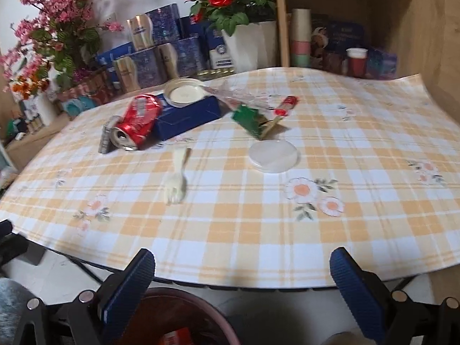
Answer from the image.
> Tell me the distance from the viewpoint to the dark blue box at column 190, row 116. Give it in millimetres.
351 mm
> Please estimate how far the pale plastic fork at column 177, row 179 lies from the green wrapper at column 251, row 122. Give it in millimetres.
119 mm
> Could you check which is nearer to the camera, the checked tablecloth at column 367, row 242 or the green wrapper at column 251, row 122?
The checked tablecloth
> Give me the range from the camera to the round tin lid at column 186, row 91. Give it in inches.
16.8 in
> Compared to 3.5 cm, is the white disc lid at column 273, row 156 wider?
Yes
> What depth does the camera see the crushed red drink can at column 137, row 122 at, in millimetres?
308 mm
